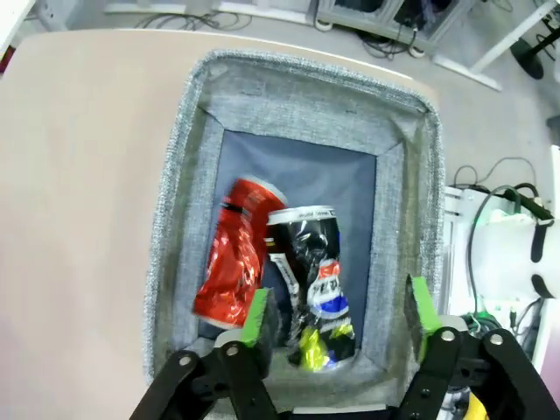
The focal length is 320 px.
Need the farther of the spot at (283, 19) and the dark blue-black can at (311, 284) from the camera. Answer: The spot at (283, 19)
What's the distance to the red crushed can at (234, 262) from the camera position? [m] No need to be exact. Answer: 0.26 metres
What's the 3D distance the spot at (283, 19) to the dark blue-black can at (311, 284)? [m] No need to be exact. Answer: 1.44 metres
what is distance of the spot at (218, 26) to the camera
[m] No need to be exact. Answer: 1.27 metres
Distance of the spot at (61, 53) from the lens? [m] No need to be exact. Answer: 0.31 metres
